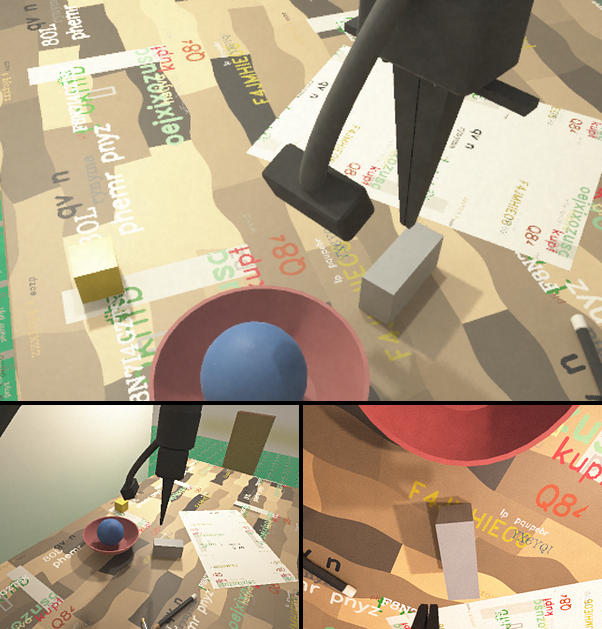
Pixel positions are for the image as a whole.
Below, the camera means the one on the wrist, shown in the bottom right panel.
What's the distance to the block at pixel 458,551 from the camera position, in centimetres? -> It's about 14.0 centimetres away.
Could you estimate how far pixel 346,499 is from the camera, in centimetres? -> Roughly 16.7 centimetres.
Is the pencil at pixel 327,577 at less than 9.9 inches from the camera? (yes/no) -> Yes.
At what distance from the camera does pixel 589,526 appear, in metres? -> Looks like 0.167 metres.
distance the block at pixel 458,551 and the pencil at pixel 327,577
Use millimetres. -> Straight line: 147 millimetres.
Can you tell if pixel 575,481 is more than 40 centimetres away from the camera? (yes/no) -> No.
